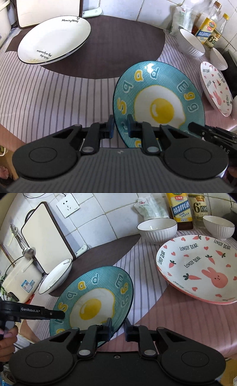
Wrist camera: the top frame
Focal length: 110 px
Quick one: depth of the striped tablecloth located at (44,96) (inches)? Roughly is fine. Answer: 6 inches
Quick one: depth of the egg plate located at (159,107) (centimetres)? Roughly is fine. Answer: 19 centimetres
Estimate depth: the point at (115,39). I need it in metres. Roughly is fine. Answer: 0.26 metres
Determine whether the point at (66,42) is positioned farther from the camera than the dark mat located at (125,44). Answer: no
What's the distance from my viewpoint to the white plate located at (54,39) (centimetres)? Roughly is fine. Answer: 22 centimetres
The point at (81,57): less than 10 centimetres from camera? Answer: no
